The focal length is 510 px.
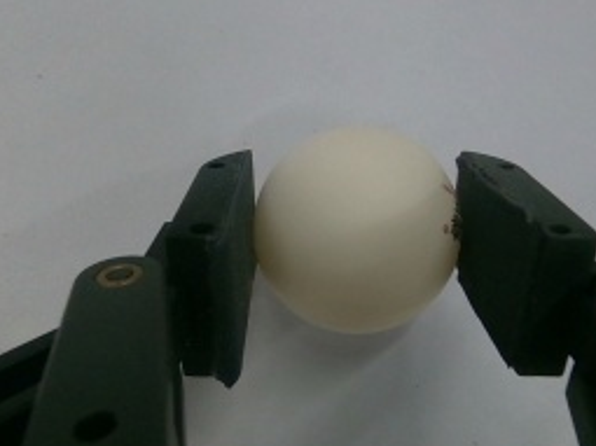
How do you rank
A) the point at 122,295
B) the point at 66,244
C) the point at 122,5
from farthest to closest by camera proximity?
the point at 122,5
the point at 66,244
the point at 122,295

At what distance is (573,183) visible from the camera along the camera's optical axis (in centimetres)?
13.9

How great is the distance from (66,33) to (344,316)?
3.67 inches

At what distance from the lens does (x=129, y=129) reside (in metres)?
0.116

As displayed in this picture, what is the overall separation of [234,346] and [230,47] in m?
0.080

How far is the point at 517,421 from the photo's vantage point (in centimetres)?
11.3

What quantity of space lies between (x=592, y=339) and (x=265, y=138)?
81 millimetres

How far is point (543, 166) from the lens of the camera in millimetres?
138

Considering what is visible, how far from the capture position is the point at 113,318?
6.4 centimetres

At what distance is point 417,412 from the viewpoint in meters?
0.109

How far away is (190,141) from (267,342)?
0.161 feet

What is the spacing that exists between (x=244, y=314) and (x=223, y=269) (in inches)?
0.62

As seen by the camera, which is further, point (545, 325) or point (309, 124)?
point (309, 124)

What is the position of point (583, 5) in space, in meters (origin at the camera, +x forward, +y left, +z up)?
(0.164, -0.094, 0.072)

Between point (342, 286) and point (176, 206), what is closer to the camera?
point (342, 286)

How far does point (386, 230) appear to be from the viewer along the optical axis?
0.079 metres

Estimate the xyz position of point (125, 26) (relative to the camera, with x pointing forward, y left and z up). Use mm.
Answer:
(124, 41, 47)

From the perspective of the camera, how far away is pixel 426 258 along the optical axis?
81 millimetres

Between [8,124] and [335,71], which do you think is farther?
[335,71]

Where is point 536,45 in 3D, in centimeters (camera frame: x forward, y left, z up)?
(15.3, -7.3, 5.4)

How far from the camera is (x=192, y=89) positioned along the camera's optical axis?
0.123 metres

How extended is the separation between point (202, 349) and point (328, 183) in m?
0.033

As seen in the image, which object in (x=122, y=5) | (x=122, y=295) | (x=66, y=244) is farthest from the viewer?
(x=122, y=5)
